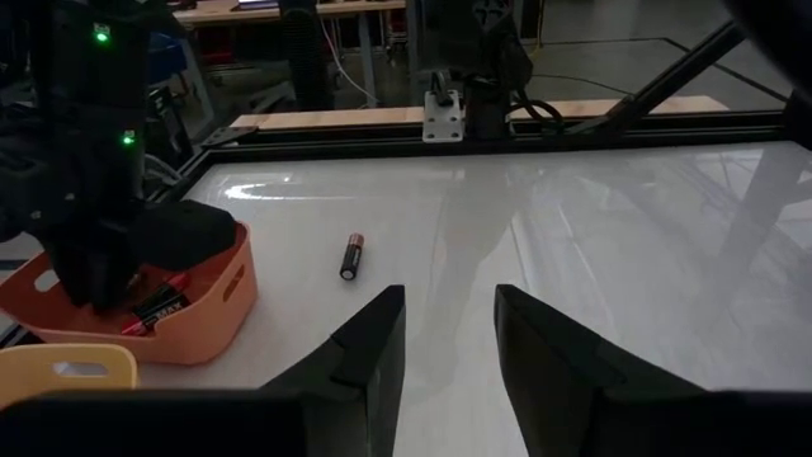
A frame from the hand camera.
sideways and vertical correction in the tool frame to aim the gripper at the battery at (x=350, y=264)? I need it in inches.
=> You'd move 2.3 in left and 3.4 in down.
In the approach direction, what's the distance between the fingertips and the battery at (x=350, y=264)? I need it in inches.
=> Approximately 8.4 in.
